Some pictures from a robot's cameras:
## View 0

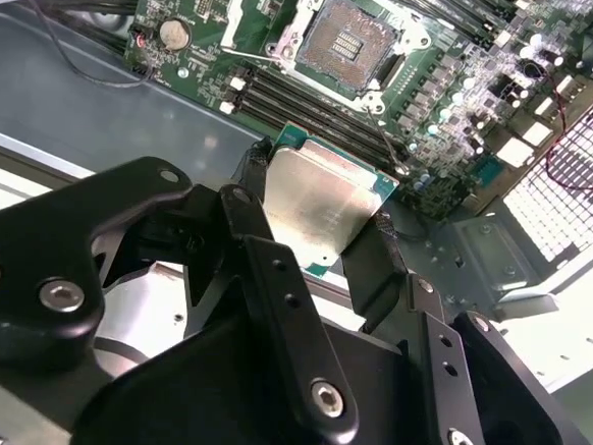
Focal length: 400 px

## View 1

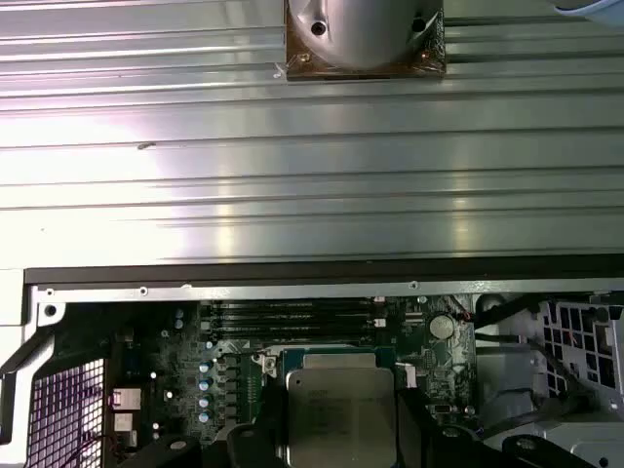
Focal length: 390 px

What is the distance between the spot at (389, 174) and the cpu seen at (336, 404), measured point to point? ~27.5cm
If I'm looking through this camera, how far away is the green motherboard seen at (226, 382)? ~33.0cm
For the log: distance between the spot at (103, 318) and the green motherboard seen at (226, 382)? ~11.9cm
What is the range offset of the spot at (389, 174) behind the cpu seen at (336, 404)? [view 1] ~23.6cm
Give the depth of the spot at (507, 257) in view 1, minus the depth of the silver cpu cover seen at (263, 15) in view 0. -8.7cm
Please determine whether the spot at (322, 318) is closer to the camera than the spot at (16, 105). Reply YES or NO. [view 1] YES
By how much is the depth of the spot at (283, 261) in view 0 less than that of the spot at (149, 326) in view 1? 25.3cm
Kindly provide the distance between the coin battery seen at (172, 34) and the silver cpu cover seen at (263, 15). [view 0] ~6.6cm
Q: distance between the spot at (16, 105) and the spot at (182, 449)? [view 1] ~45.5cm
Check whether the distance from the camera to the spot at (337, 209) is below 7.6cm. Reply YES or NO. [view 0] NO
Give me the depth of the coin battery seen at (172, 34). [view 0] ~28.2cm
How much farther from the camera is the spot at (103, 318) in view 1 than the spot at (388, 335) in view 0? 15.0cm
